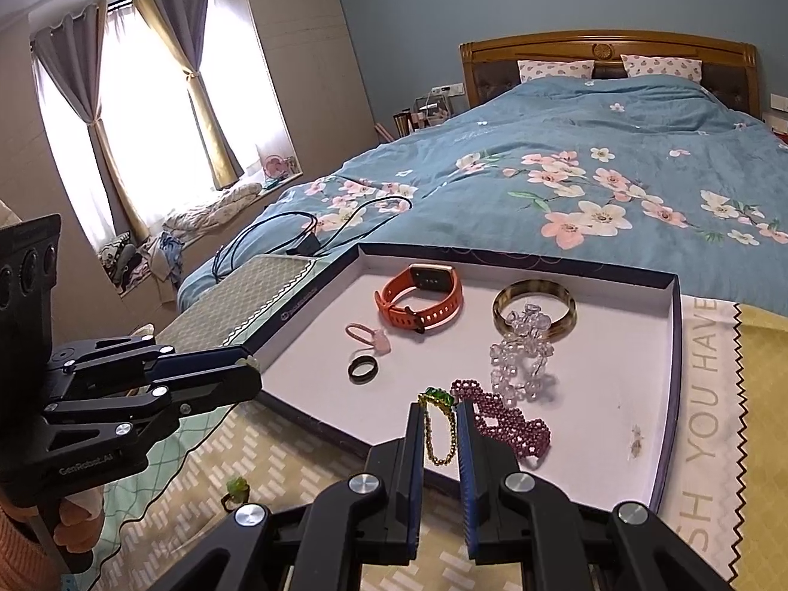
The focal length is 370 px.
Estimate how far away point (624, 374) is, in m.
0.209
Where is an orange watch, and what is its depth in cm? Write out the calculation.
Pixel: (434, 278)
Edge pixels: (386, 320), (457, 273)
Span in pixels = √((457 − 386)² + (320 − 273)²) = 85 px
Actual span ≈ 6.8 cm
Distance from the camera = focal length × actual span ÷ span in pixels = 370 × 6.8 ÷ 85 = 29.6 cm
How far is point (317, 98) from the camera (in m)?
2.177
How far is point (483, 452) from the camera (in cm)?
9.4
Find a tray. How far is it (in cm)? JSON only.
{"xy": [616, 369], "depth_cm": 21.3}
